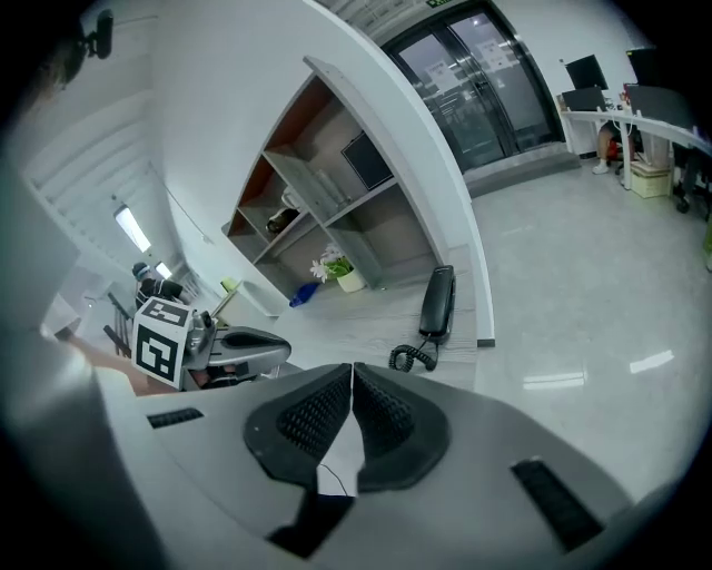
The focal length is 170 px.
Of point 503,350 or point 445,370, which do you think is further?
point 503,350

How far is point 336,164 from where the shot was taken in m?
0.44

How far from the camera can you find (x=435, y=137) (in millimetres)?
359

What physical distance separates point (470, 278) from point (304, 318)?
66.9 cm

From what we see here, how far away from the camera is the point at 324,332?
22.59 inches

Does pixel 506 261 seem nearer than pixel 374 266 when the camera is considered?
No

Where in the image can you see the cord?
(408, 357)

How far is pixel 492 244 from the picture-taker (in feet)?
4.29

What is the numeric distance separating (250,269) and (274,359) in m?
1.53

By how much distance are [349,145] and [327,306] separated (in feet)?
1.88

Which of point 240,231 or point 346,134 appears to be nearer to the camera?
point 346,134

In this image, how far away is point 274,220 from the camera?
22.86 inches

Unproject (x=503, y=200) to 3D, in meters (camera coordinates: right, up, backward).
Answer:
(1.888, 1.054, -1.618)

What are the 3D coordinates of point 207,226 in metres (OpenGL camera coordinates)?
(-1.388, 0.527, -1.221)

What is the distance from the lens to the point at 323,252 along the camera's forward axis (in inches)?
29.82

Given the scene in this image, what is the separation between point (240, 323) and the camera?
138.1cm

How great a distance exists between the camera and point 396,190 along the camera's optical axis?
443mm

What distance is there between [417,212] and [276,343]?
360 millimetres

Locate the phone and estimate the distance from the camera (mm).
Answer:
[437, 303], 307 mm
